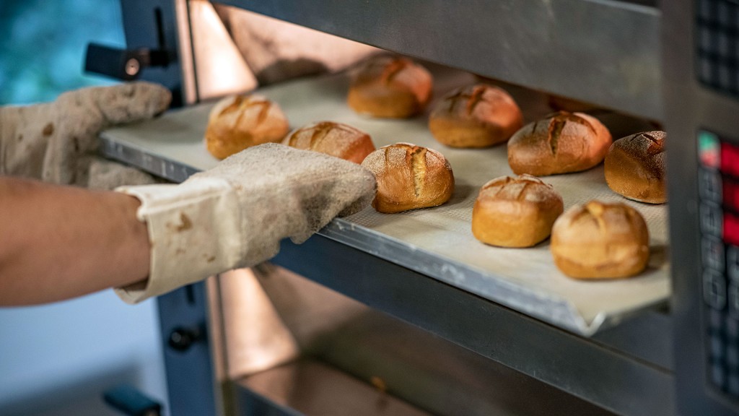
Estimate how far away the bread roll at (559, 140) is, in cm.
163.6
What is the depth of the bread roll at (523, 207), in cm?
149.7
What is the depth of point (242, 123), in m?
1.755
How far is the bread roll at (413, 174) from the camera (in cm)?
157.8
